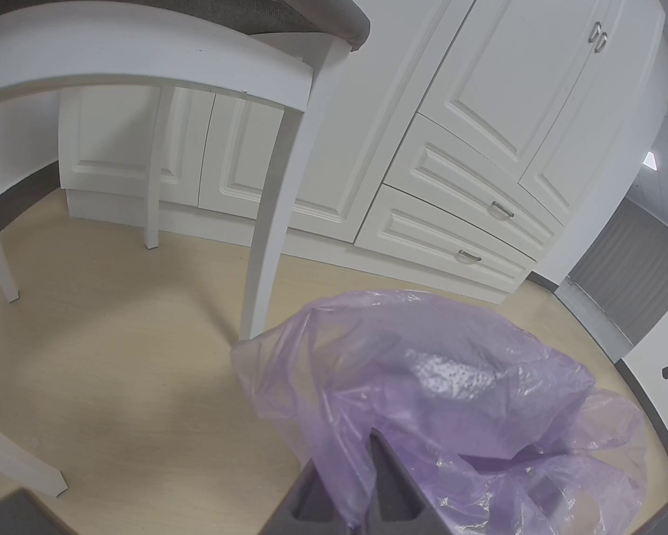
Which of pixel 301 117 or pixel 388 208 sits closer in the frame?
pixel 301 117

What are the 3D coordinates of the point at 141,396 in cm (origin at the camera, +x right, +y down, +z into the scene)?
(-26.8, 16.4, 25.3)

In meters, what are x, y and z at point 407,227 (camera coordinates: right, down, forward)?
(0.199, -0.113, 0.652)

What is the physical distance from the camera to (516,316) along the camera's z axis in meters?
0.941

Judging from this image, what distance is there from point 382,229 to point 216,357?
499 millimetres

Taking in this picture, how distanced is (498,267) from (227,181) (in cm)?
91.3

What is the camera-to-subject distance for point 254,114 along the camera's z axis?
1.475 feet

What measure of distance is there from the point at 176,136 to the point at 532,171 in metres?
0.931

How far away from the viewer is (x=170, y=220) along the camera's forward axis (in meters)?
0.547

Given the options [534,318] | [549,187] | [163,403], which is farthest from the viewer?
[534,318]

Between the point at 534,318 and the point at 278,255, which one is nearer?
the point at 278,255

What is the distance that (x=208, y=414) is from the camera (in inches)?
10.73

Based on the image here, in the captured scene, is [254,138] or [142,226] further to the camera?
[142,226]

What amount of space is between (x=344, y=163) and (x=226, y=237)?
34.2 centimetres

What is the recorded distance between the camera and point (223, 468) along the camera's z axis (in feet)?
0.724

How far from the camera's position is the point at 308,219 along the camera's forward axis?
603 mm

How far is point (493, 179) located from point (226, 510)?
878 mm

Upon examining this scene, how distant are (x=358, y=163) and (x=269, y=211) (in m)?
0.372

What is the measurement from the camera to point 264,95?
0.503 ft

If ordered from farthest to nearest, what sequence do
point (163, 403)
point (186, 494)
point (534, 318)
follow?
point (534, 318)
point (163, 403)
point (186, 494)

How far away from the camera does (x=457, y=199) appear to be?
2.012 feet

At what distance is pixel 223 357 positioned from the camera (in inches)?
13.91

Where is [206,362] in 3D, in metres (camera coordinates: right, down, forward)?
(-0.201, 0.141, 0.333)
